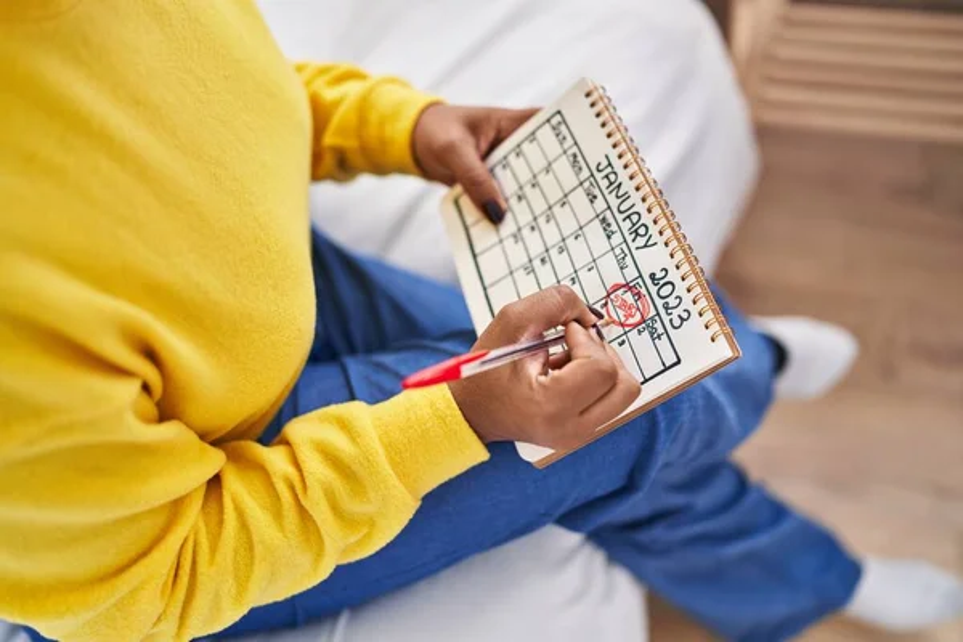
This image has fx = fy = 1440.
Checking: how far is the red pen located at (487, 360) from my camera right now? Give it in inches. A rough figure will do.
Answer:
Approx. 35 inches.
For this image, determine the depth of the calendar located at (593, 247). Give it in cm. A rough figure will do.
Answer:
Approx. 102 centimeters.
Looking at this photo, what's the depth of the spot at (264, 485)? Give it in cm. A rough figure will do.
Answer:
Approx. 98 centimeters.
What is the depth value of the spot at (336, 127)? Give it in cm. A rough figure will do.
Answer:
Approx. 117 centimeters.
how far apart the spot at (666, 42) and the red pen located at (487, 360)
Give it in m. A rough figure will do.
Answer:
Approx. 0.63 meters.
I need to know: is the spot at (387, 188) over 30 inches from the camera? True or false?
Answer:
True.
